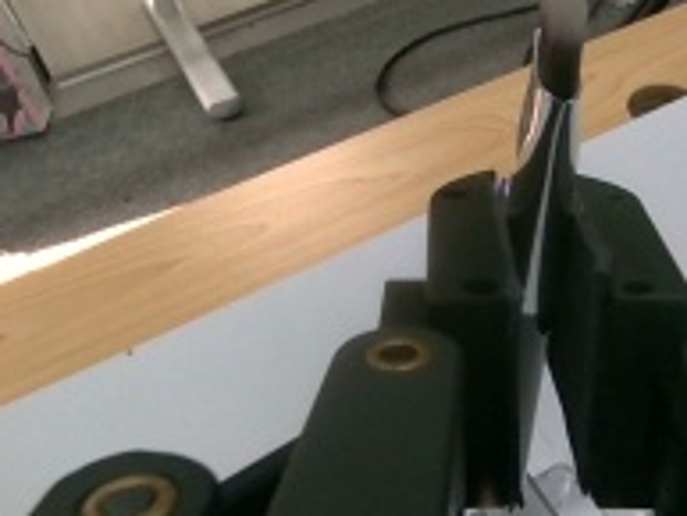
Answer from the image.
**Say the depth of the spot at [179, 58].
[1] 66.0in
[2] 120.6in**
[1]

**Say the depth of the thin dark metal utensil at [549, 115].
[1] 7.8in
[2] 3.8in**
[2]

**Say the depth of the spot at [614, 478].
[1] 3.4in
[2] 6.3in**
[1]

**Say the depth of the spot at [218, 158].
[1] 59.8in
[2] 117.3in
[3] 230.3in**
[1]

